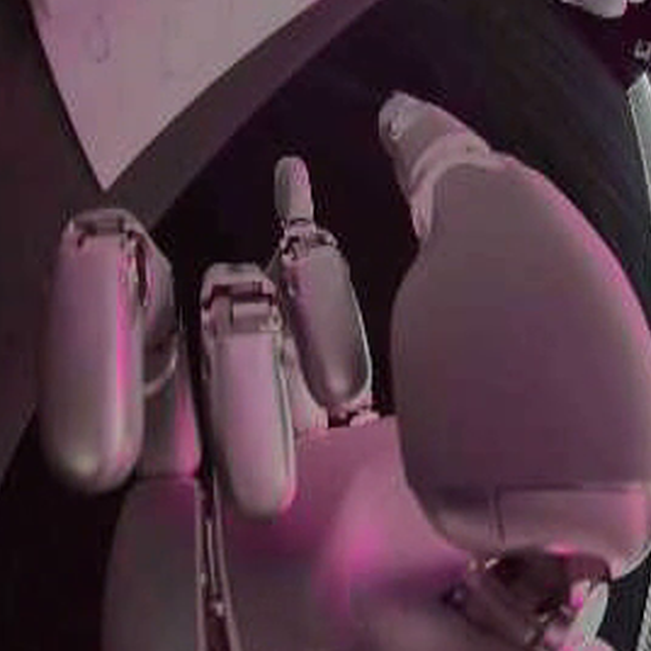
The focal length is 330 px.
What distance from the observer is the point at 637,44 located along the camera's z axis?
1.422 m

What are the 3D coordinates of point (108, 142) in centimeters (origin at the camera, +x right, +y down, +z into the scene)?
(-13.5, -7.9, 16.3)

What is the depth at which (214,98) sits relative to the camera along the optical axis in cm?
25.4

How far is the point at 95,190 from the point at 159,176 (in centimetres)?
7.2

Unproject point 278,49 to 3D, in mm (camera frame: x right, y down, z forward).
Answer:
(-58, -227, 292)

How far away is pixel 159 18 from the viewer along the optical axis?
0.134 meters

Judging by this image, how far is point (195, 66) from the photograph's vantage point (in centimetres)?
19.2

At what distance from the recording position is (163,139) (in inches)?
8.95

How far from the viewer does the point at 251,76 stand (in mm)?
284

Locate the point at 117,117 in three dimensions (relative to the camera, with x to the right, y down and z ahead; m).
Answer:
(-0.128, -0.089, 0.159)

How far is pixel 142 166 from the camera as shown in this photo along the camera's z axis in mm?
222

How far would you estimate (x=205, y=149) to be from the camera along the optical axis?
0.972 feet

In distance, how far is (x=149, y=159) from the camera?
225 millimetres
